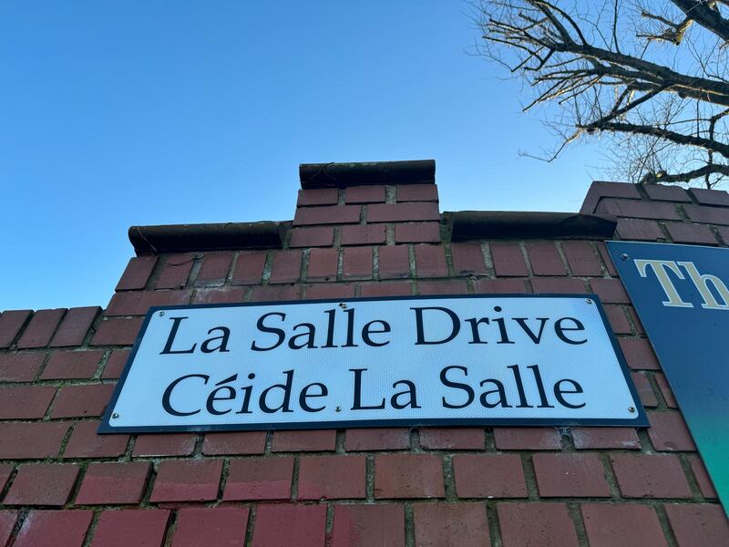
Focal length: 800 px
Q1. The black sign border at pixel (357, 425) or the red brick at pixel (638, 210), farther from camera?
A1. the red brick

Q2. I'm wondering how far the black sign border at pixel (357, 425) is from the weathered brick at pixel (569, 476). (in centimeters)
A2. 35 centimeters

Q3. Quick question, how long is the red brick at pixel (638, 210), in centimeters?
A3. 18 centimeters

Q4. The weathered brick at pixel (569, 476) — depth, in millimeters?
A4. 1264 millimeters

